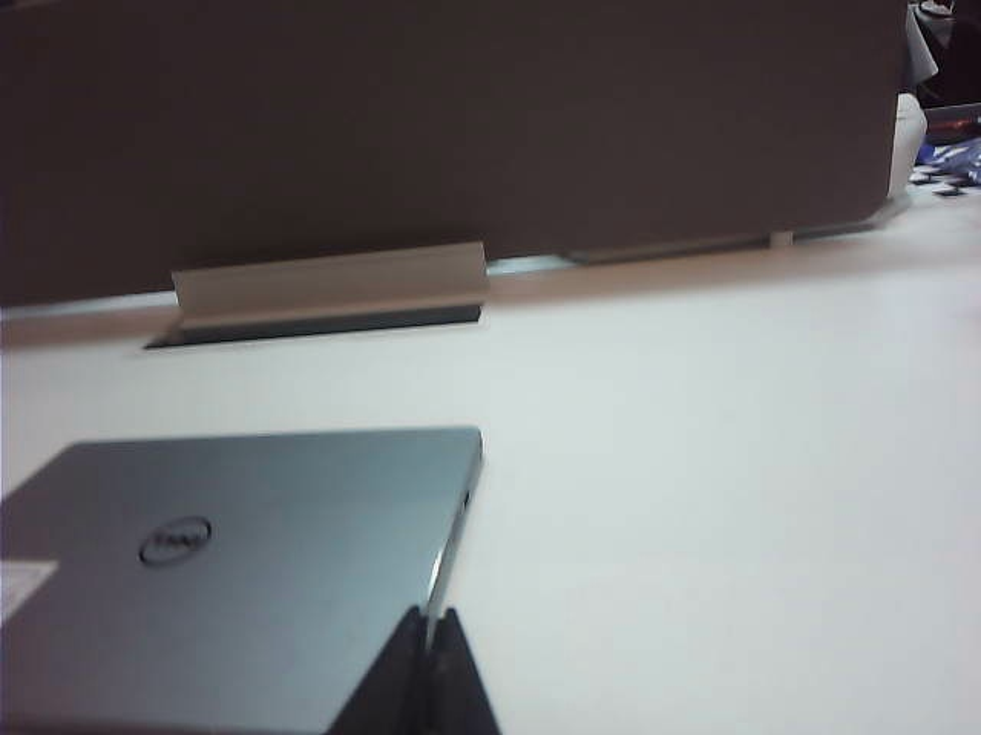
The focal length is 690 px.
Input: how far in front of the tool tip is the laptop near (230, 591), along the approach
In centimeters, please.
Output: 18.4 cm.
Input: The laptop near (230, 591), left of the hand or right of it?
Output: Left.
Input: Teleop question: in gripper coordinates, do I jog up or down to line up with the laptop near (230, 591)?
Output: Down.
